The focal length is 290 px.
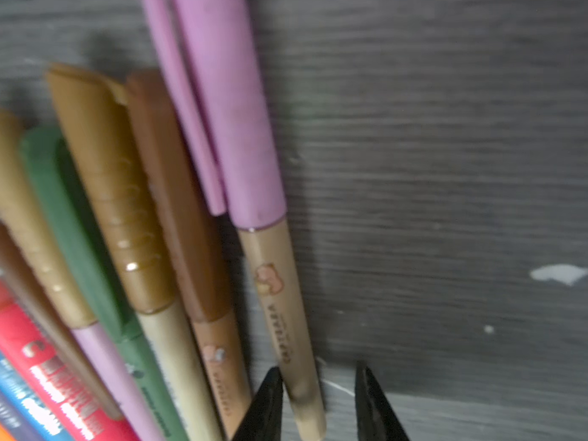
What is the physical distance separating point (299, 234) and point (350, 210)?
15 millimetres

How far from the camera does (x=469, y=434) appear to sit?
3.69 inches

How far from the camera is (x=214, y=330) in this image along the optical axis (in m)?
0.085

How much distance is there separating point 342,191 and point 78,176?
0.210 ft

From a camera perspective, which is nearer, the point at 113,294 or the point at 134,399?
the point at 113,294

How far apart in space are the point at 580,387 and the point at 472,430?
0.035 metres

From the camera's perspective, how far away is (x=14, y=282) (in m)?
0.096

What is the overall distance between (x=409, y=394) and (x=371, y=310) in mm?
35

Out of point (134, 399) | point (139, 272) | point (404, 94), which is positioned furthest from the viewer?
point (134, 399)

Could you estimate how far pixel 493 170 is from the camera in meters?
0.060

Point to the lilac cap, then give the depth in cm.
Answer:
[233, 114], 5.9 cm

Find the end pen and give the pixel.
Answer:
(280, 305)

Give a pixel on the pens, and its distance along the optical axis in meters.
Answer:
(63, 207), 0.075 meters

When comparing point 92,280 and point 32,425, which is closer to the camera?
point 92,280

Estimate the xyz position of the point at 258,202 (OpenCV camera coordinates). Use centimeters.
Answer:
(-0.8, -0.4, 6.6)

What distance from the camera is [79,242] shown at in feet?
0.258

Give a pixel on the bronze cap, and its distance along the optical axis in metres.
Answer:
(112, 190), 0.072 metres

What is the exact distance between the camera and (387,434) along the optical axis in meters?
0.064

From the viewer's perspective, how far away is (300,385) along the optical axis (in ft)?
0.294

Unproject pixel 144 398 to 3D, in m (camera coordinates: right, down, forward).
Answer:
(-0.052, 0.058, 0.107)

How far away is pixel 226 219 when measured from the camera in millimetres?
81
